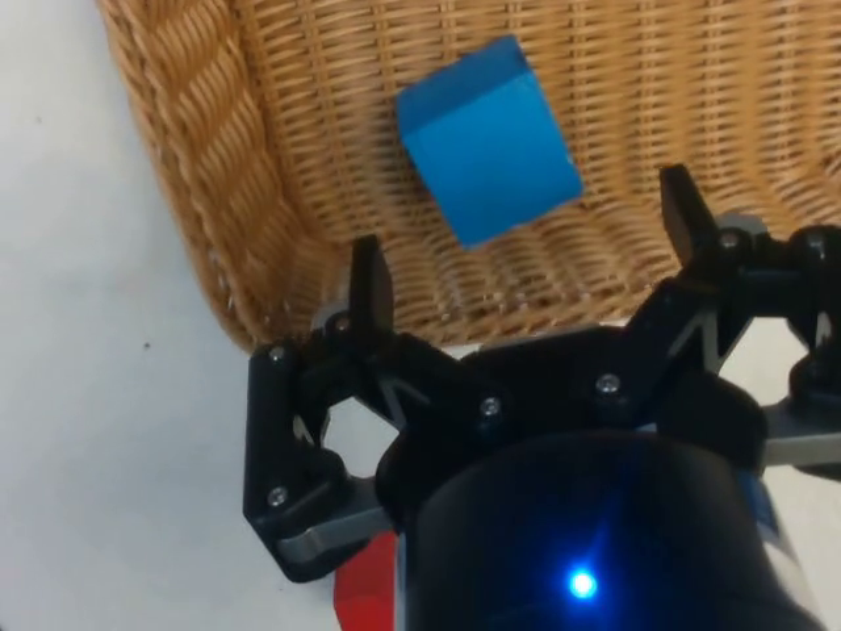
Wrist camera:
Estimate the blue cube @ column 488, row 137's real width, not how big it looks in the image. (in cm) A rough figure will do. Approximately 5 centimetres
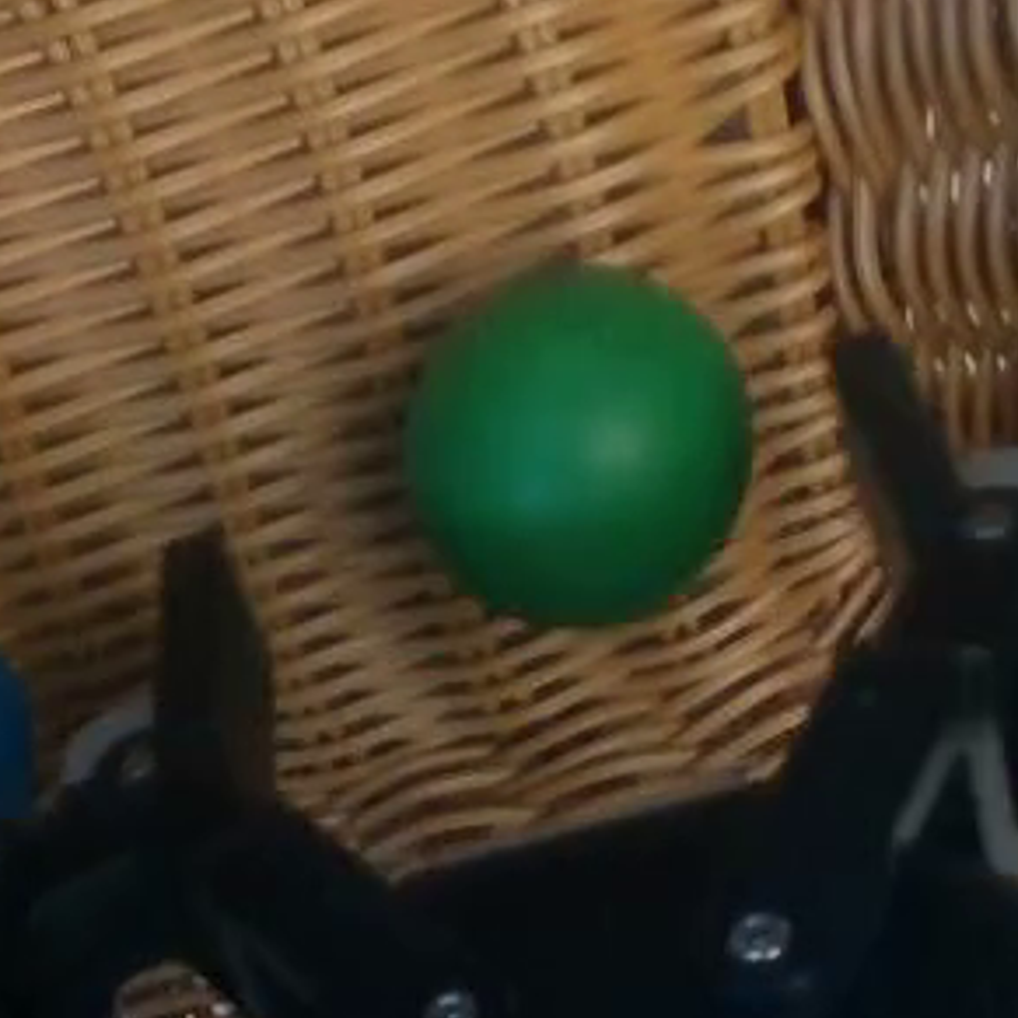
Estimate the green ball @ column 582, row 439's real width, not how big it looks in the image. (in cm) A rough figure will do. Approximately 4 centimetres
